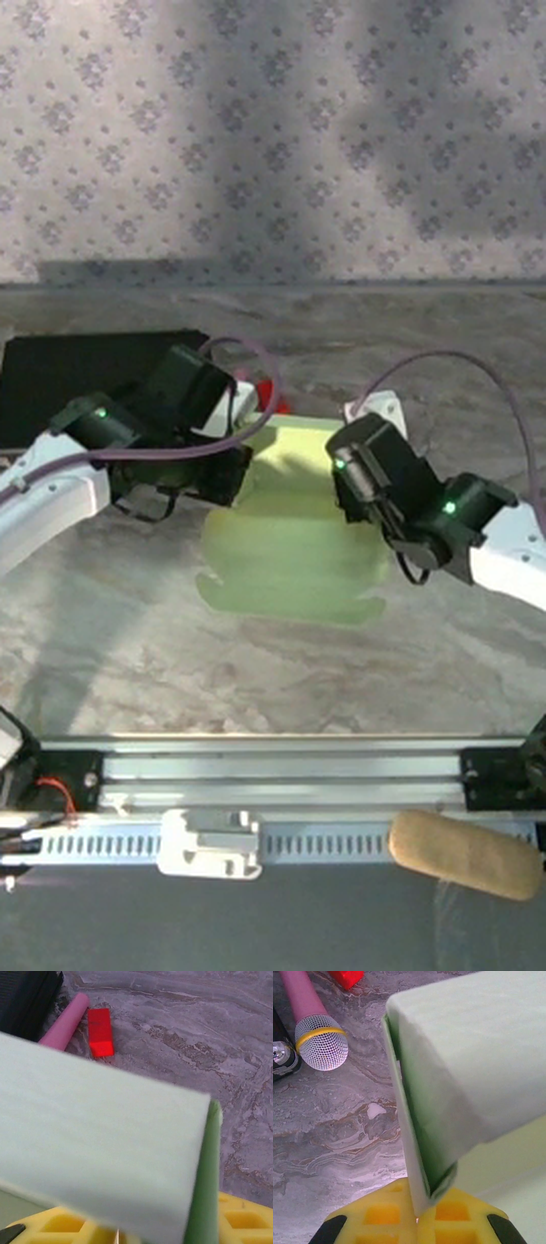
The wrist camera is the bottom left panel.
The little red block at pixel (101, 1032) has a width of 3.0 cm.
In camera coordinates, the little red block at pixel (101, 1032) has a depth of 30.2 cm.
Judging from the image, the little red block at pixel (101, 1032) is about 6.6 cm long.
